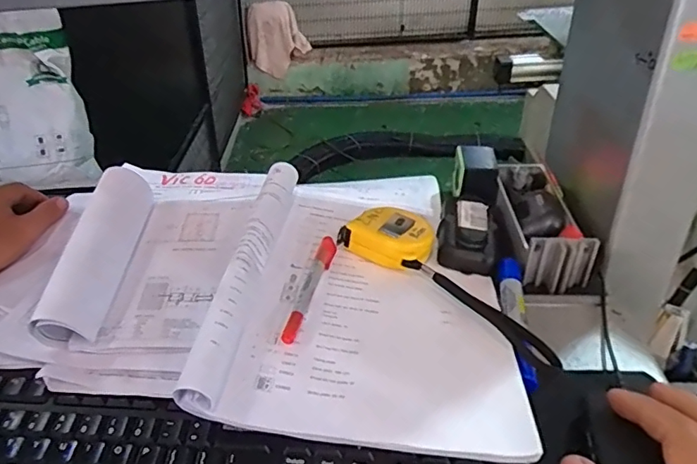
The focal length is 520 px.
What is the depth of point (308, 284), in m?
0.42
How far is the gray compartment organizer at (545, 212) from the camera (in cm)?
48.3
